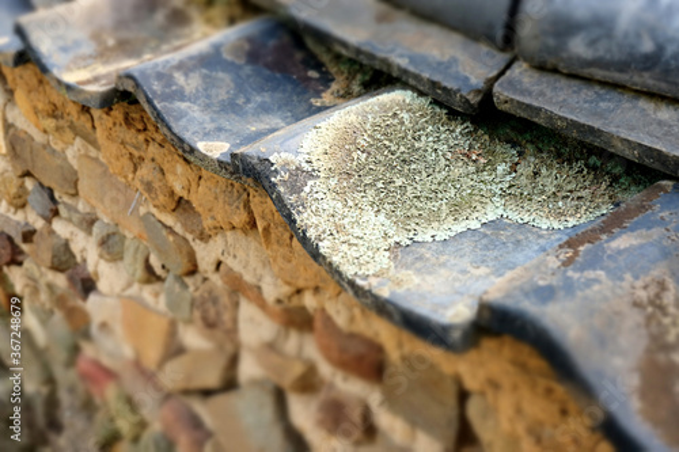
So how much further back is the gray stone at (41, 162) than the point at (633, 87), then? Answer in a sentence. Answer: The distance from the camera to the gray stone at (41, 162) exceeds that to the point at (633, 87) by 45.1 cm.
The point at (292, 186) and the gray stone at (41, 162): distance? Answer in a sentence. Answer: As the crow flies, the point at (292, 186) to the gray stone at (41, 162) is 59.6 cm.
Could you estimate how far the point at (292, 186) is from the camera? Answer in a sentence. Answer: From where the picture was taken, the point at (292, 186) is about 79.3 cm away.
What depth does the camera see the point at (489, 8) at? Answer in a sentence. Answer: The point at (489, 8) appears at a camera distance of 88.7 cm.
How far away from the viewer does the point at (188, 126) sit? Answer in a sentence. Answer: Measured from the camera, the point at (188, 126) is 89.6 cm away.
